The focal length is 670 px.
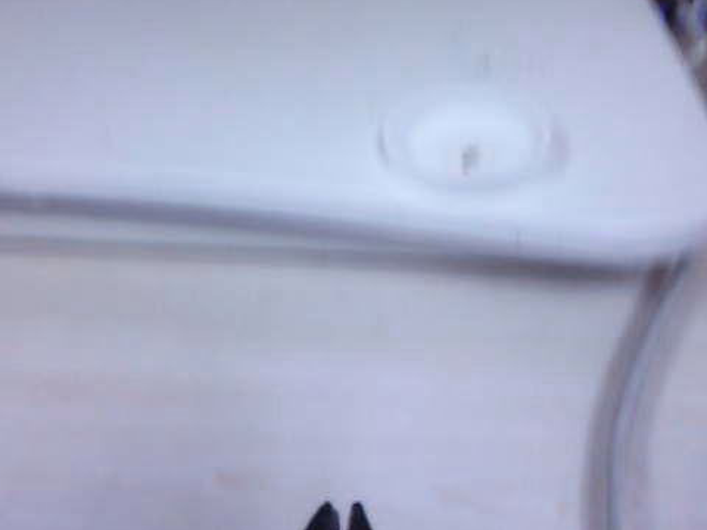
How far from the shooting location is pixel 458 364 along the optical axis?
260mm

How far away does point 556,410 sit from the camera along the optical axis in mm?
243

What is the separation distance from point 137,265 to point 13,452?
0.311 ft

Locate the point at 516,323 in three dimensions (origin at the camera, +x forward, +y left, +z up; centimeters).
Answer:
(27.4, -6.8, -2.4)

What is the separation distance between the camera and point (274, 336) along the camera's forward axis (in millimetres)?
275

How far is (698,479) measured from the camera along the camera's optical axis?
21.8 cm

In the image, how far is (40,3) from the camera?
401mm

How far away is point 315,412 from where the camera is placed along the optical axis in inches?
9.73

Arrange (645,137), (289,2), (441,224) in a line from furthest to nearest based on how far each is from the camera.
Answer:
(289,2) → (645,137) → (441,224)

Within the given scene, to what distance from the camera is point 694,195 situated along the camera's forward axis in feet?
0.81

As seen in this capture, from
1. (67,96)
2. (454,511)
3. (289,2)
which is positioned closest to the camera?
(454,511)

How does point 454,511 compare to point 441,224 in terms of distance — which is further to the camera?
point 441,224

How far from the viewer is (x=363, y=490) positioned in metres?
0.22

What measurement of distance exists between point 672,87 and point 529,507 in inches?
8.17

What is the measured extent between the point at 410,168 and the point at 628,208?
85 millimetres

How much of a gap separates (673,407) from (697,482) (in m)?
0.03

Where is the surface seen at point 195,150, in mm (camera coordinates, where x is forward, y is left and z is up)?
(283, 65, 47)

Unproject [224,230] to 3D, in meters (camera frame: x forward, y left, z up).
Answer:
(0.287, 0.054, 0.015)

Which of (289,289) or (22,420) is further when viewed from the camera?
(289,289)

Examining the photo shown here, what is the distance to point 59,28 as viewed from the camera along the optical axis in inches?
14.72

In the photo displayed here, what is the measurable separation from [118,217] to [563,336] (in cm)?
19.0

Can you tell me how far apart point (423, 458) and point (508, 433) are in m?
0.03

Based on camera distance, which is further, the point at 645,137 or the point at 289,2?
the point at 289,2
